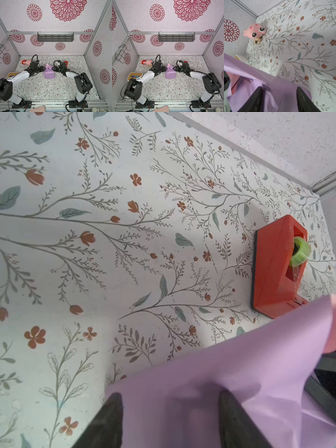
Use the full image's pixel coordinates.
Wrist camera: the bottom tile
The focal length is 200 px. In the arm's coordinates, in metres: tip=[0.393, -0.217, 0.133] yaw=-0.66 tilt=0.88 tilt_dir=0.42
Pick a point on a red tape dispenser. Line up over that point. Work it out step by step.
Red tape dispenser: pixel (276, 271)
Going straight down, the gripper lands at: (104, 375)
Offset right in the image ≈ 0.244 m
Offset up in the image ≈ 0.134 m
Image right, in the arm's axes = (cos(yaw), sin(yaw)) = (cos(-0.66), sin(-0.66)) = (0.790, -0.613)
Image up, in the arm's axes = (-sin(yaw), cos(yaw)) = (0.613, 0.790)
Move = offset right × image right + offset up × image up = 0.244 × (0.790, -0.613) + 0.134 × (0.613, 0.790) = (0.275, -0.044) m
Target = tip + move = (0.393, -0.217) + (0.275, -0.044) = (0.668, -0.261) m
Distance to move = √(0.275² + (-0.044)²) = 0.278 m
Already lined up (within 0.02 m)? 0.278 ≥ 0.02, so no
